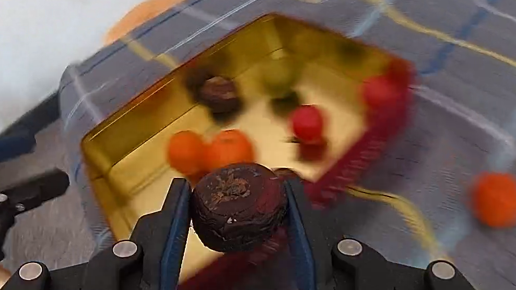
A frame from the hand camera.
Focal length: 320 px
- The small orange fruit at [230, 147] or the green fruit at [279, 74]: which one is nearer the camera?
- the small orange fruit
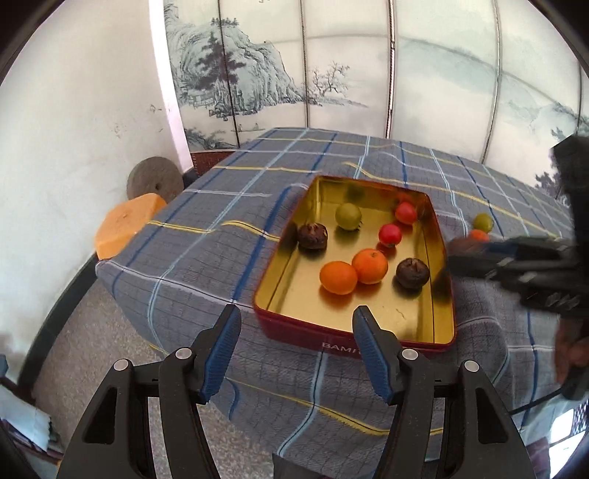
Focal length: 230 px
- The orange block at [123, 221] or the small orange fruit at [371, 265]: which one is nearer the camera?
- the small orange fruit
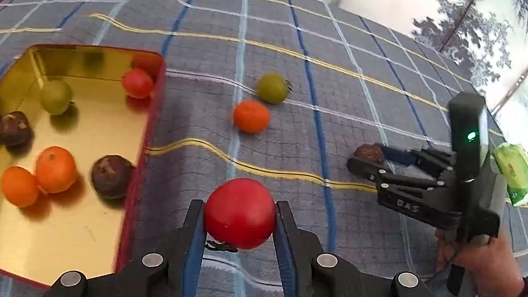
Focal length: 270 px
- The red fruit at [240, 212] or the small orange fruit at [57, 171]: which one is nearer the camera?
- the red fruit
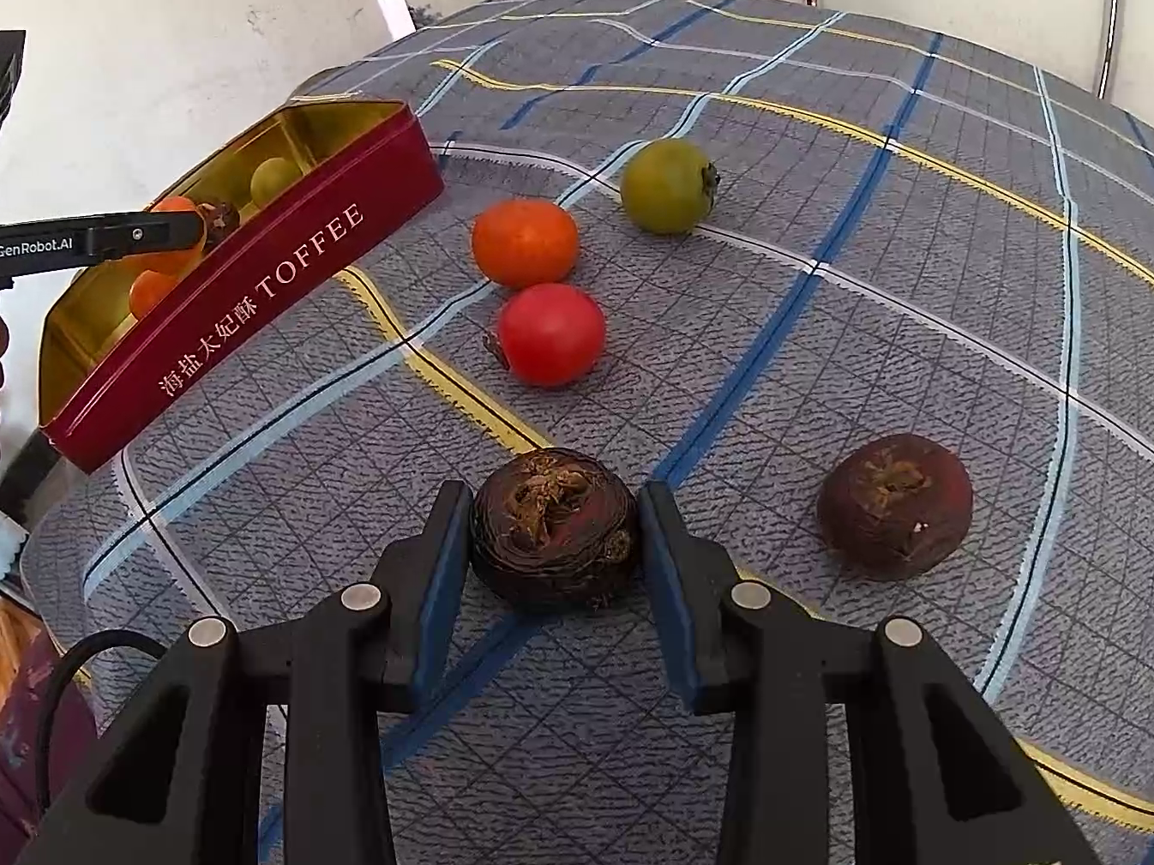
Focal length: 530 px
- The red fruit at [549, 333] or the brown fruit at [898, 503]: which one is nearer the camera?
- the brown fruit
